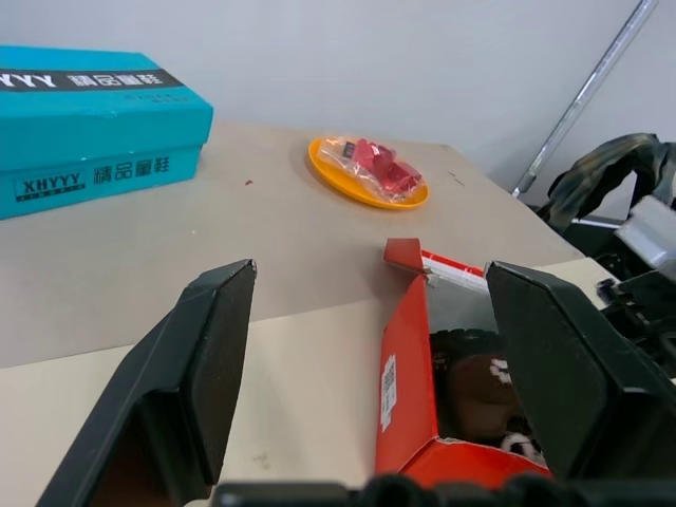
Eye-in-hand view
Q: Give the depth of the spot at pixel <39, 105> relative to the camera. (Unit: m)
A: Around 0.312 m
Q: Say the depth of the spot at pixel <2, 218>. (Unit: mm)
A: Around 330 mm
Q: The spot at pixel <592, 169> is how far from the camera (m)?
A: Around 1.071 m
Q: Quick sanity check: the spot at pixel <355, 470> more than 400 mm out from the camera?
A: No
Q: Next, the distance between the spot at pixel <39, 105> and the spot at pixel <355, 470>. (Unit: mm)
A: Around 351 mm
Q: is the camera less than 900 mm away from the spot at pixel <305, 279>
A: Yes
